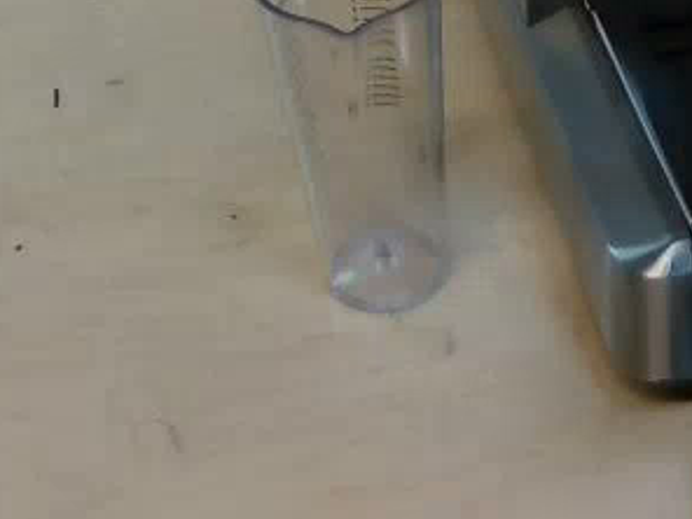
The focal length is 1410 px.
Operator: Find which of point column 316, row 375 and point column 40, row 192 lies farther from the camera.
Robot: point column 40, row 192
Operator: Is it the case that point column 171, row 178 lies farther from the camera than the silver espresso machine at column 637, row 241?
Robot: yes
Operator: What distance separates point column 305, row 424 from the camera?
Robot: 42.3 cm
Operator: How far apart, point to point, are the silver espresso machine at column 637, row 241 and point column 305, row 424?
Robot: 11.3 cm
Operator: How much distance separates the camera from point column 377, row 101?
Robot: 39.0 cm
